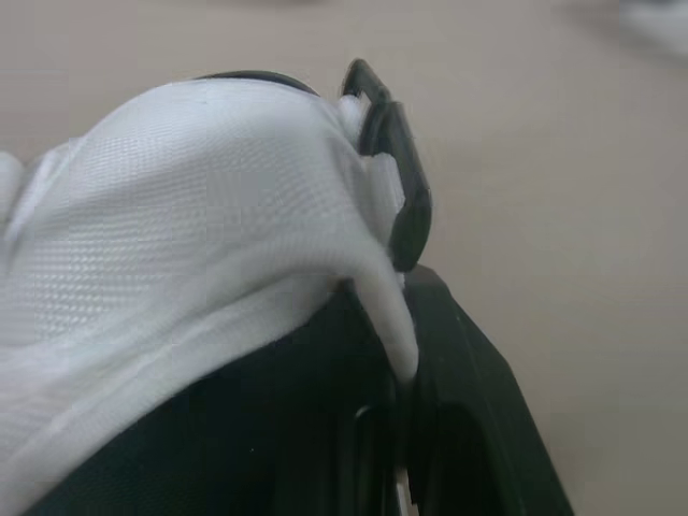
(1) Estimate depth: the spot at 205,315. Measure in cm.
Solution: 6.1 cm
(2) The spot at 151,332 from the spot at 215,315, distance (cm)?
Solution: 1.0 cm
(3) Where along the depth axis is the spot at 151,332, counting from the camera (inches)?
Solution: 2.4 in
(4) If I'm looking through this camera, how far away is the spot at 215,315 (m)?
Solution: 0.061 m
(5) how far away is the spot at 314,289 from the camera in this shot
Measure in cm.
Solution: 6.4 cm
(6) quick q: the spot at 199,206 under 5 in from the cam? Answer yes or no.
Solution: yes
